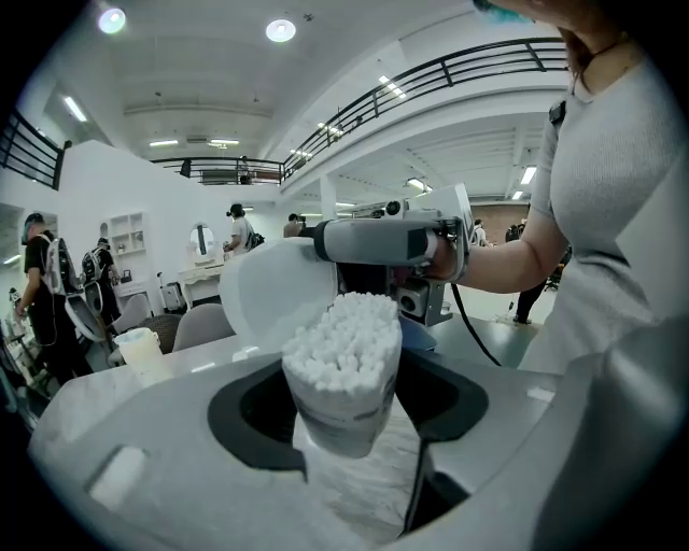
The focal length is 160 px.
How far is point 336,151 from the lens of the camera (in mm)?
2726

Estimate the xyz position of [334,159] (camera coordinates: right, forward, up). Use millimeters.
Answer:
(-282, 2920, 2229)

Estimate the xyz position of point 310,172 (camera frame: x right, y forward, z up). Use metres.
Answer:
(-0.932, 3.631, 2.410)

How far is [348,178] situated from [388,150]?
1.975 m

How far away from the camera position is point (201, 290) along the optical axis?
2.478 meters

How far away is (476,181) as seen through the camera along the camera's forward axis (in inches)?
147.29

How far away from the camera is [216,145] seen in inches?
183.18

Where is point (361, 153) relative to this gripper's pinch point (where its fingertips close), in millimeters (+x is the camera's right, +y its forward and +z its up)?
(211, 2307, 2037)

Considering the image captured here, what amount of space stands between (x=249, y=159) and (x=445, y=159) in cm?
528.5

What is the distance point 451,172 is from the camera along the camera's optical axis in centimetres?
340.4

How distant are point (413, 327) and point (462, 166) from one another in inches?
159.97

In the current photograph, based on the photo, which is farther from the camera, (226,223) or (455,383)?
(226,223)

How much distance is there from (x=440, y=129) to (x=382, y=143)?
2.921 ft

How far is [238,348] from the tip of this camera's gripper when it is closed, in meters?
0.536

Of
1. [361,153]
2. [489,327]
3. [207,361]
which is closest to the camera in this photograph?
[207,361]

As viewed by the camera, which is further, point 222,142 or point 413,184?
point 222,142

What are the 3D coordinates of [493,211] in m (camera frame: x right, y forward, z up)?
(6.061, 5.235, 2.441)

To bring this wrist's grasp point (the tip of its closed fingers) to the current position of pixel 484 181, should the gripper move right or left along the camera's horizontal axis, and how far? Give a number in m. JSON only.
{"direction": "right", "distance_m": 4.046}

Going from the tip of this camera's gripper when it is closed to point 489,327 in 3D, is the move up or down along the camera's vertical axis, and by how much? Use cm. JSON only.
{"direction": "down", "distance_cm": 59.2}

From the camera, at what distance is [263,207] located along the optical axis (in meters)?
5.133

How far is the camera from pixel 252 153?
6.047m

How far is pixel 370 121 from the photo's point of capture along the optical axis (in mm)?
2053

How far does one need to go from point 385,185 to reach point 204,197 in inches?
188.24

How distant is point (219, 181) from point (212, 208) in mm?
2043

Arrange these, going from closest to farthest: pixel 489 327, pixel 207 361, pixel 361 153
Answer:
pixel 207 361
pixel 489 327
pixel 361 153

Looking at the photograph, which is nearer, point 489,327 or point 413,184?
point 489,327

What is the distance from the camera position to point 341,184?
437.2 centimetres
